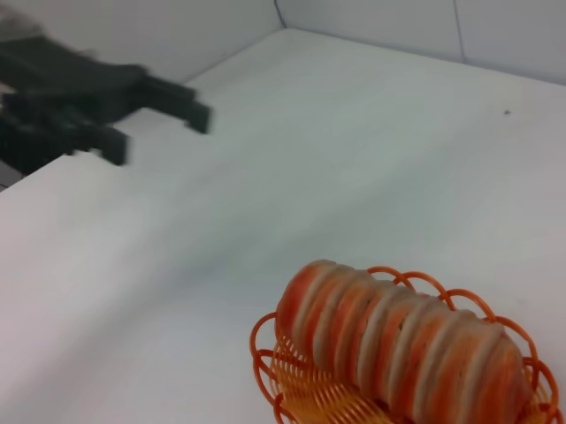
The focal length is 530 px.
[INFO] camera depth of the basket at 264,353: 0.349 m
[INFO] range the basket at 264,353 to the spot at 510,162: 0.246 m
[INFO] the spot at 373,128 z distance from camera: 0.546 m
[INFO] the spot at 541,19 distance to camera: 0.465 m
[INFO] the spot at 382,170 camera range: 0.485 m
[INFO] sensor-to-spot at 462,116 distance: 0.503 m
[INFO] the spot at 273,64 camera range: 0.786 m
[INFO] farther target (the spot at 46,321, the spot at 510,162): the spot at 46,321
